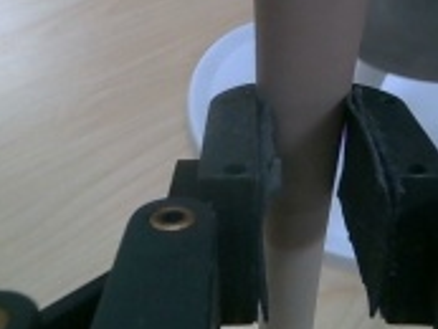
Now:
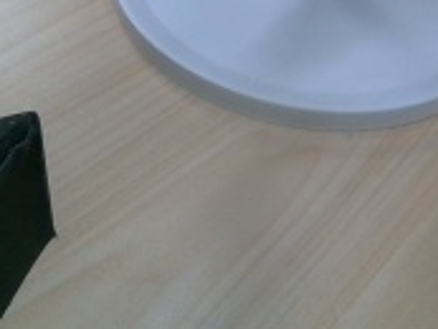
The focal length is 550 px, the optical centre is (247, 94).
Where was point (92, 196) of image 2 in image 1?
hidden
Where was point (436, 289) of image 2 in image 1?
out of view
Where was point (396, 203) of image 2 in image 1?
out of view
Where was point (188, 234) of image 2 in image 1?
out of view
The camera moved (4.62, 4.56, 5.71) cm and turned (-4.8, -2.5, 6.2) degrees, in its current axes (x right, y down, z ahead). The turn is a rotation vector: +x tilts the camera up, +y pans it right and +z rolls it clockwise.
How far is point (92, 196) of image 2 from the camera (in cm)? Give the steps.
Same point in image 1: hidden, so can't triangulate
Depth by eye ~ 19.6 cm
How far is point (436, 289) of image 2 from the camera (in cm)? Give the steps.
Same point in image 1: out of view, so can't triangulate
Depth by eye ~ 18.6 cm
